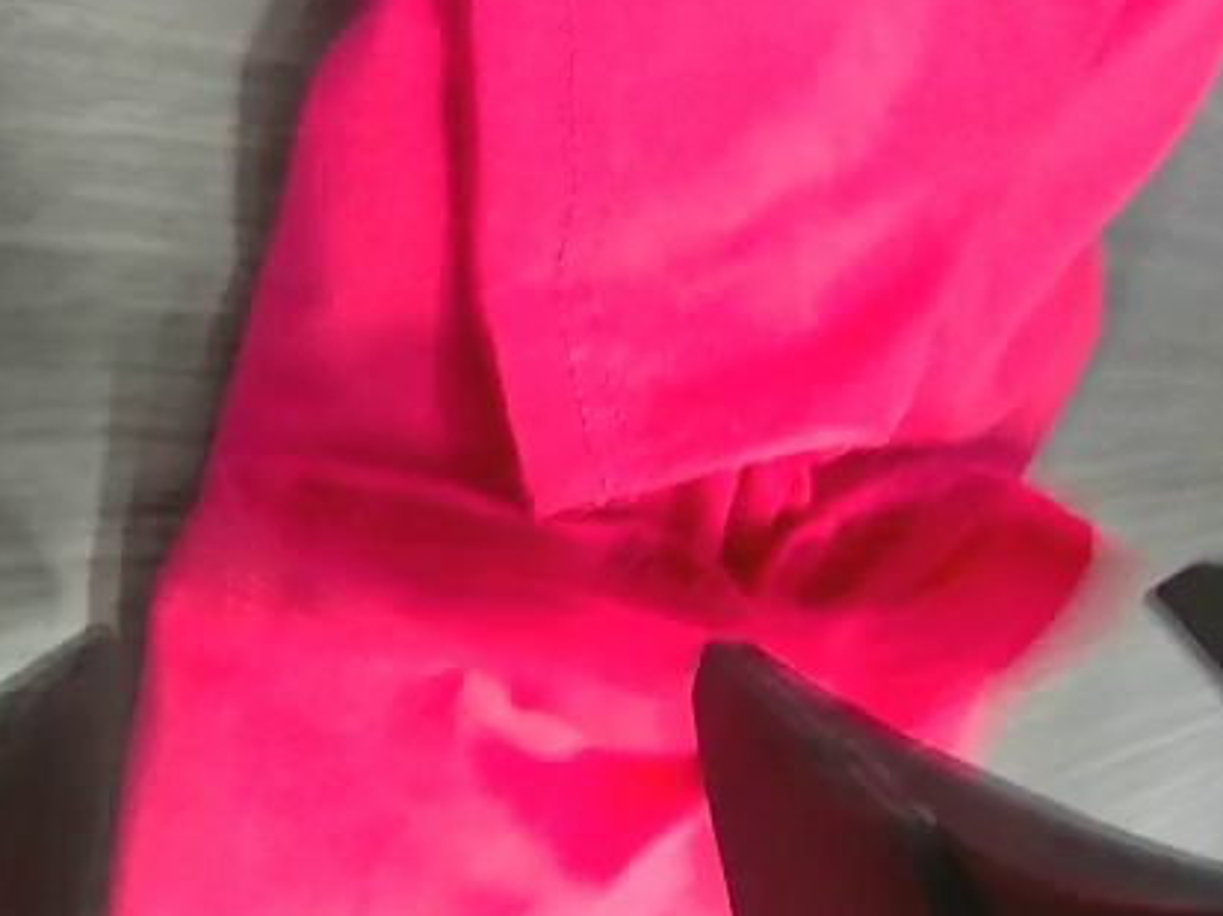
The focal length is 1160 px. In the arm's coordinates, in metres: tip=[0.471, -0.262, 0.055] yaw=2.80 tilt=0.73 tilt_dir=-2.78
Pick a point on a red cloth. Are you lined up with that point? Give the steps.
Red cloth: pixel (731, 116)
Spot straight below the gripper: (365, 610)
Error right in the image ≈ 0.053 m
Error up in the image ≈ 0.062 m
Image right, in the arm's axes = (cos(yaw), sin(yaw)) = (cos(2.80), sin(2.80)) = (-0.942, 0.335)
Image up, in the arm's axes = (-sin(yaw), cos(yaw)) = (-0.335, -0.942)
Move = error right × image right + error up × image up = 0.053 × (-0.942, 0.335) + 0.062 × (-0.335, -0.942) = (-0.071, -0.041) m
New position = tip + move = (0.471, -0.262) + (-0.071, -0.041) = (0.400, -0.303) m
Length of the move = √((-0.071)² + (-0.041)²) = 0.082 m
Lined up (within 0.02 m)? 0.082 ≥ 0.02, so no
